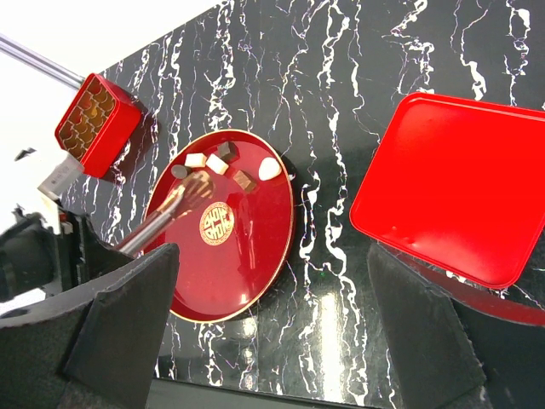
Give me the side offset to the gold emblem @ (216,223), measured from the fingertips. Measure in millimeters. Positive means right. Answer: -92
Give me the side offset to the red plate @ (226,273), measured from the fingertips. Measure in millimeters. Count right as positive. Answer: -73
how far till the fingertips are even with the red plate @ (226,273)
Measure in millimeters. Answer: 168
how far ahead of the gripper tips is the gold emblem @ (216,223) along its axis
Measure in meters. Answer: 0.245
